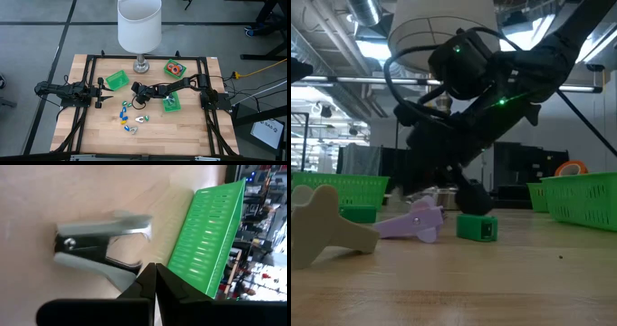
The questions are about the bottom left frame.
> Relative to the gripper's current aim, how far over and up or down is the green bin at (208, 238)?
6.6 cm right, 0.4 cm up
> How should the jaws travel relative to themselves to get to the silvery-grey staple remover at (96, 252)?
3.7 cm left, 2.2 cm up, 1.8 cm back
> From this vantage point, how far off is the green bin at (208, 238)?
17.0 cm
